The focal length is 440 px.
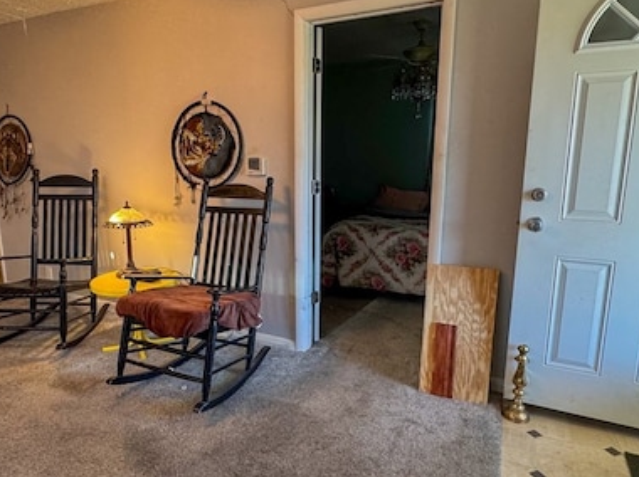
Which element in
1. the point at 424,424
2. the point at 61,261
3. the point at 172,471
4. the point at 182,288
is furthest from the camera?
the point at 61,261

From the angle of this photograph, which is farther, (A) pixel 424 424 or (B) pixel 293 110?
(B) pixel 293 110

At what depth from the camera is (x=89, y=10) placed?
3.12 metres

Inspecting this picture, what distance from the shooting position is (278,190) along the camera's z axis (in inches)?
109

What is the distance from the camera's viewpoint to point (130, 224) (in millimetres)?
2854

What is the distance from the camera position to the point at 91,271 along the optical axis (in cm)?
338

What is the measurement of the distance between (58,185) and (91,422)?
1.93m

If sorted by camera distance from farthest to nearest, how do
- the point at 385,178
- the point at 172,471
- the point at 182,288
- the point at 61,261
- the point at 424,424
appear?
the point at 385,178 → the point at 61,261 → the point at 182,288 → the point at 424,424 → the point at 172,471

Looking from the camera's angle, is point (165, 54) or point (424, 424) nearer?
point (424, 424)

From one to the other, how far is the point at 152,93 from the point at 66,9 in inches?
39.3

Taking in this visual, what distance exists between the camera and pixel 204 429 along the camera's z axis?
6.57 ft

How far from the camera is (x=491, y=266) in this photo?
2.35m

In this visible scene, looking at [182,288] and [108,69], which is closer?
[182,288]

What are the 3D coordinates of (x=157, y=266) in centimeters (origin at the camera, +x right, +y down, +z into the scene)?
(-125, 21, 332)

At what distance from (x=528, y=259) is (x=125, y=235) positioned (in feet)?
9.32

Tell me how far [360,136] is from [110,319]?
4010mm

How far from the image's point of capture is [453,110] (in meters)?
2.29

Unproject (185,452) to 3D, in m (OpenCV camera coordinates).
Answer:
(-0.57, 0.90, 1.84)

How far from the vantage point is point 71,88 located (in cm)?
332

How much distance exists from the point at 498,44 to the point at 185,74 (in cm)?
190

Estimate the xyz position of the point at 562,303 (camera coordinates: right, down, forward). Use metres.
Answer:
(1.11, 0.30, 2.10)

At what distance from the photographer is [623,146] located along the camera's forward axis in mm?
1908

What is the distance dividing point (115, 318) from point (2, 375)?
37.6 inches
